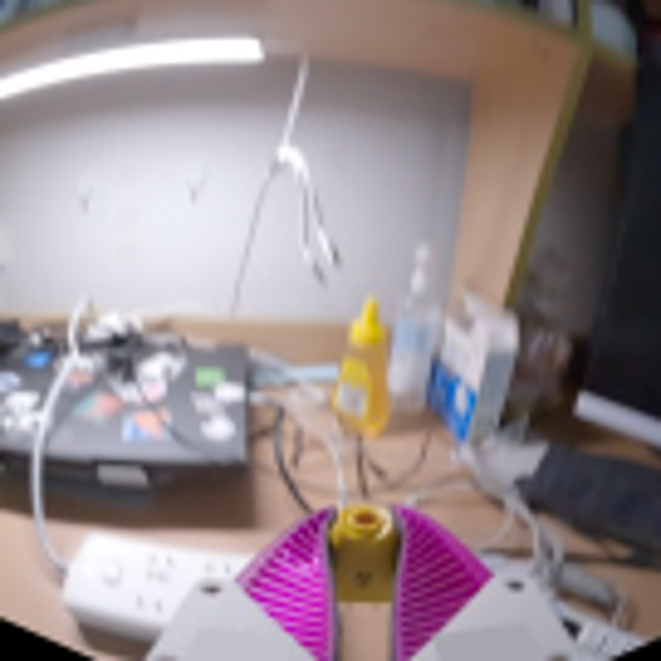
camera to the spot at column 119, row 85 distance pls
22.8 inches
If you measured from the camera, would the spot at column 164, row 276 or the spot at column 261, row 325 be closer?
the spot at column 261, row 325
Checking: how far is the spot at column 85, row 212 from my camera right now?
25.7 inches
